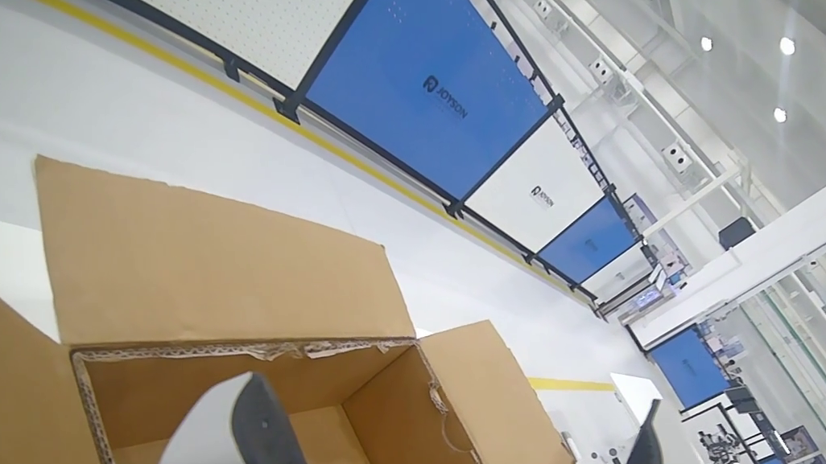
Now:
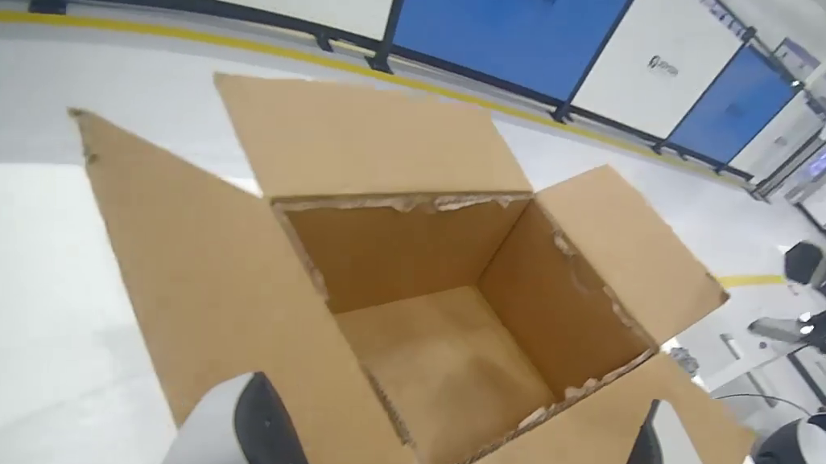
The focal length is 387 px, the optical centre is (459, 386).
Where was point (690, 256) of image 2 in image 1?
[548, 424]
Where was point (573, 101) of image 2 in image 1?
[466, 202]
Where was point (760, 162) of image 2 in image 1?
[604, 287]
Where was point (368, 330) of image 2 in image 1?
hidden
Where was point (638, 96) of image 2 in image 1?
[518, 213]
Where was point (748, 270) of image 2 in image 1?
[586, 377]
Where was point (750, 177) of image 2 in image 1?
[595, 298]
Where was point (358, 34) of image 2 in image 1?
[271, 76]
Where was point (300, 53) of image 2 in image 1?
[203, 73]
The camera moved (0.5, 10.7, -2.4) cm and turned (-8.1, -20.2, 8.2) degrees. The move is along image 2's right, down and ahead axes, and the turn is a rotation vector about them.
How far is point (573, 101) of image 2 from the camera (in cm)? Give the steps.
Same point in image 1: (466, 202)
Lens distortion: too large to triangulate
Depth ≈ 273.3 cm
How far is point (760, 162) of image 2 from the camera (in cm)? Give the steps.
Same point in image 1: (604, 287)
Lens distortion: too large to triangulate
Depth ≈ 390.8 cm
